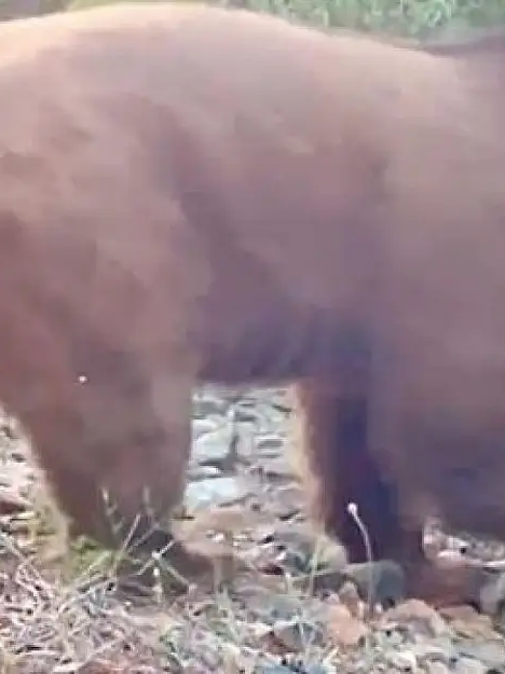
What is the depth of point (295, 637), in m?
3.799
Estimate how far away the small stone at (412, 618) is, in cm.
415.2
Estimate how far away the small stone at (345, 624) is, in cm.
390.8
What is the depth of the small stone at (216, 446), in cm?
536.7
